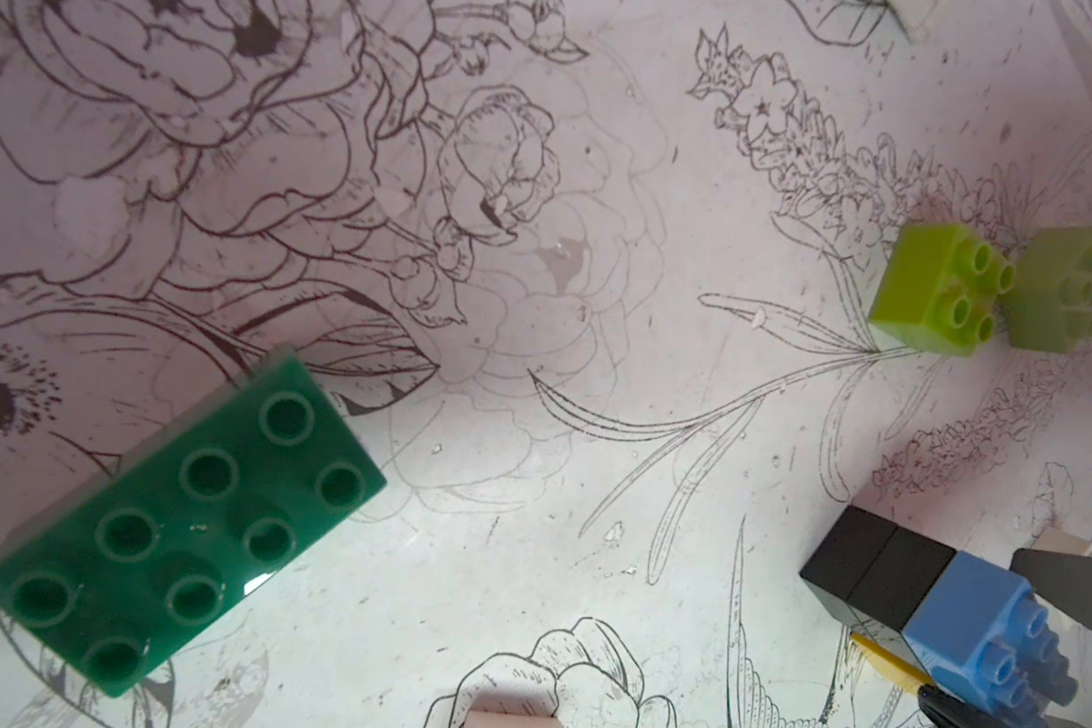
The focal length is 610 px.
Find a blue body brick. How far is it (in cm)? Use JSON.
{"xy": [978, 633], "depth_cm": 17.6}
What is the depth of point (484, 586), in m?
0.165
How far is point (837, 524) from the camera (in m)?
0.221
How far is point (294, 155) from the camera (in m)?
0.121
